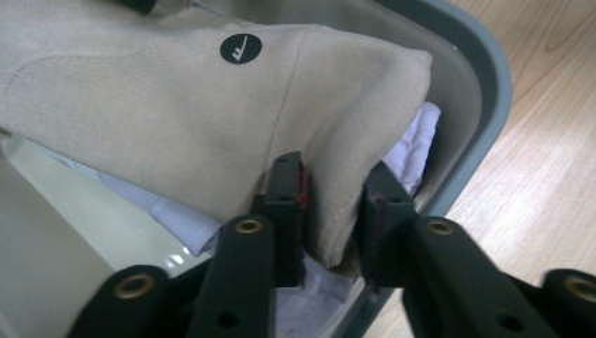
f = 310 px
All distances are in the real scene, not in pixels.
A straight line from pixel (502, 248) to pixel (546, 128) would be 0.081 metres long.
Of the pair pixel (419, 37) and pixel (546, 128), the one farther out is pixel (546, 128).
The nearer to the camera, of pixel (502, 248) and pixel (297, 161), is pixel (297, 161).
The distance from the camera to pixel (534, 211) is 0.172 metres.
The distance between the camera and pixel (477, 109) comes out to 0.111 metres.
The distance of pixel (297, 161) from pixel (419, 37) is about 0.079 metres.
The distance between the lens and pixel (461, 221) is 0.173 metres.
